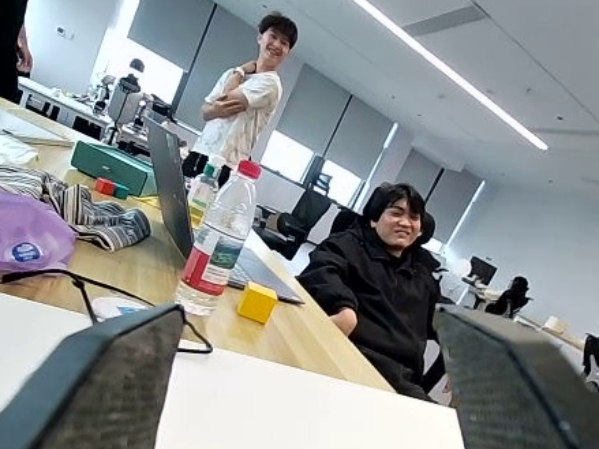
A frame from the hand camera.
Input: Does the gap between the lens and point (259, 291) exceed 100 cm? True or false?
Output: False.
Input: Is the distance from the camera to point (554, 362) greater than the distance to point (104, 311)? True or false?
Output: False.
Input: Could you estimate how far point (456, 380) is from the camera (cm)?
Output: 8.5 cm.
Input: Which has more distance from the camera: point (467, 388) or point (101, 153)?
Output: Point (101, 153).
